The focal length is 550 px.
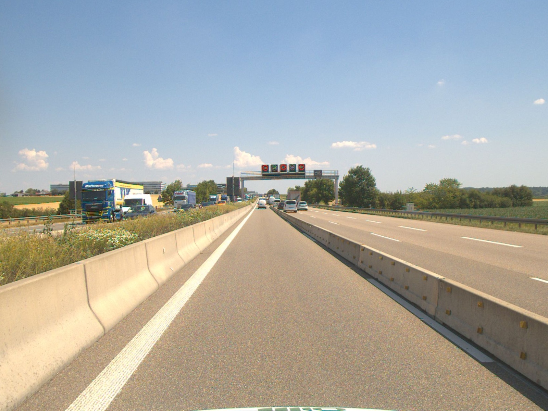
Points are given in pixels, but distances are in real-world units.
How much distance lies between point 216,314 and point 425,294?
10.00ft

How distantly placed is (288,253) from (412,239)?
29.4 ft

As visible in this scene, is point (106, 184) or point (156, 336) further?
point (106, 184)

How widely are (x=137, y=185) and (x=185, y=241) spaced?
2001 inches

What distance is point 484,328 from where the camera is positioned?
582 centimetres

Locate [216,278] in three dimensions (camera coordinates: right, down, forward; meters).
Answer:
(-1.16, 1.42, 11.27)

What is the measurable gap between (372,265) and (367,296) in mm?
2717

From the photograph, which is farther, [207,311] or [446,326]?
[207,311]

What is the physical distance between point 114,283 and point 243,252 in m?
9.92

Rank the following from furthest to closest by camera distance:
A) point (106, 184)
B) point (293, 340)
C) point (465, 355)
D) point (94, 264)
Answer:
point (106, 184), point (94, 264), point (293, 340), point (465, 355)

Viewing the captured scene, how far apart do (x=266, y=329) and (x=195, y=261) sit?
7769 millimetres

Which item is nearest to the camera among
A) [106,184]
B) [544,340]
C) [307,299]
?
[544,340]

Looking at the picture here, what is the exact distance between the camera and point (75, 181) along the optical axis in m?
76.2

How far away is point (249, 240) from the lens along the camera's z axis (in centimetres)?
2286

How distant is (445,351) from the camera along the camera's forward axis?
19.1ft

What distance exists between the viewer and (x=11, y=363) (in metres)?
4.30

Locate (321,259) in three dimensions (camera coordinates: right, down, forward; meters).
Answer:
(1.32, 1.42, 15.30)

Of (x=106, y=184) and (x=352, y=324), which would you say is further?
(x=106, y=184)

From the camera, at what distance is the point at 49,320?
514 centimetres

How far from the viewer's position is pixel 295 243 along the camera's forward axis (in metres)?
21.0

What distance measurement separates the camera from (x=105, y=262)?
7189 mm

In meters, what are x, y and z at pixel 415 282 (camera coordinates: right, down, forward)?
(2.27, 1.17, 8.84)

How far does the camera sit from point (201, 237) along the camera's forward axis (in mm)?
18729
